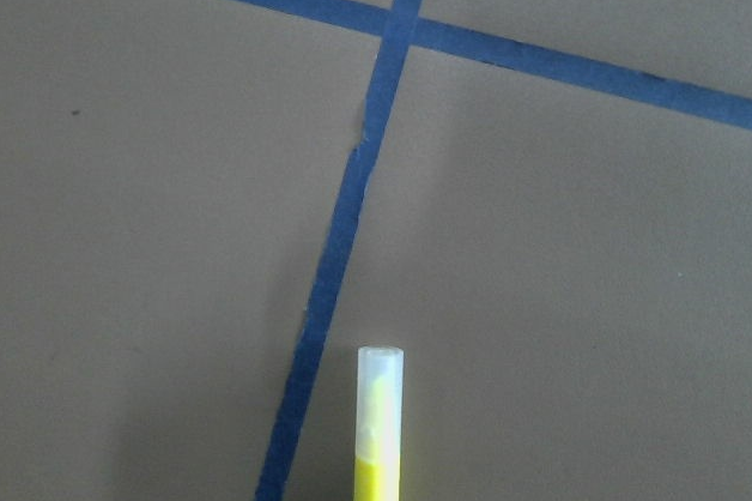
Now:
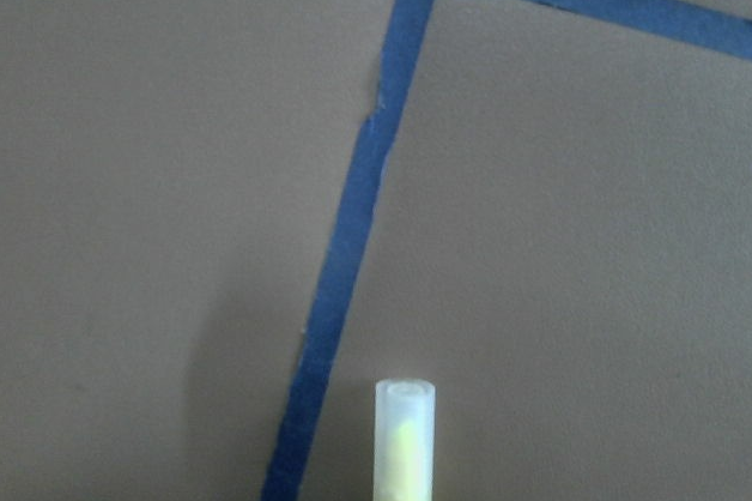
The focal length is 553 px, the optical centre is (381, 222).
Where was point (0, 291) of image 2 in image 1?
[81, 276]
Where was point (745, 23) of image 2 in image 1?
[642, 75]
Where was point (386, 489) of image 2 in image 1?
[365, 430]
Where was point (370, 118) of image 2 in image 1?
[357, 147]
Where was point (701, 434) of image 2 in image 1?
[614, 394]
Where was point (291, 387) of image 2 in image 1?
[295, 352]
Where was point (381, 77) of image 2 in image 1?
[365, 117]
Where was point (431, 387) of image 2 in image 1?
[400, 351]
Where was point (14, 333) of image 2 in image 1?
[90, 308]
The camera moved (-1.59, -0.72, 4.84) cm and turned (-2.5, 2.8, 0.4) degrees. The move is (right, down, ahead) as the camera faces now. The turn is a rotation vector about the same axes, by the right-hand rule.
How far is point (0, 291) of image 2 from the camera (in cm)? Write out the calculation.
In image 1: (81, 276)
Lens distortion: small
Without the rotation = (81, 276) rotated by (2.5, -2.8, -0.4) degrees = (46, 255)
Disparity in x = 46 − 0 = 46 px
Pixels from centre = 46 − 381 = -335 px
Depth = (focal length × move right − pixels from centre × move ahead) / disparity = (553 × (-1.59) − (-335) × 4.84) / 46 = (-879.27 − (-1621.4)) / 46 = 742.13 / 46 = 16.1 cm
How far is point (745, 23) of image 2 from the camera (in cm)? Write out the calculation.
In image 1: (642, 75)
Lens distortion: small
Without the rotation = (642, 75) rotated by (2.5, -2.8, -0.4) degrees = (612, 51)
Disparity in x = 612 − 745 = -133 px
Pixels from centre = 612 − 381 = 231 px
Depth = (focal length × move right − pixels from centre × move ahead) / disparity = (553 × (-1.59) − 231 × 4.84) / (-133) = (-879.27 − 1118.04) / (-133) = -1997.31 / (-133) = 15.0 cm
